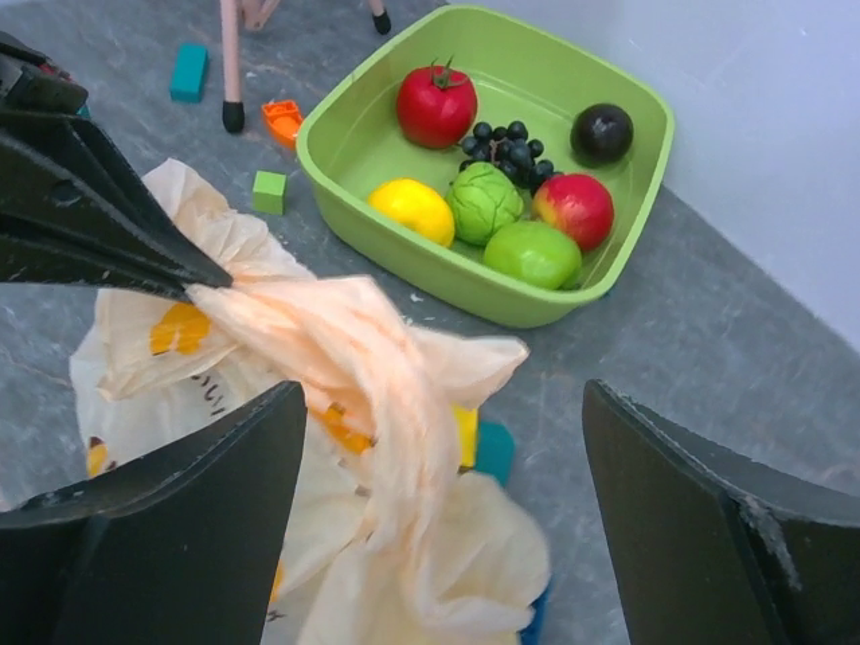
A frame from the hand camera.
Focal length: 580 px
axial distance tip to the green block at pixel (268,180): 0.319 metres
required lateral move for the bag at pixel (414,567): Left
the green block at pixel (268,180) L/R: Left
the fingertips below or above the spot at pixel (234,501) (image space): Above
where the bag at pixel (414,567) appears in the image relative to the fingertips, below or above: Below
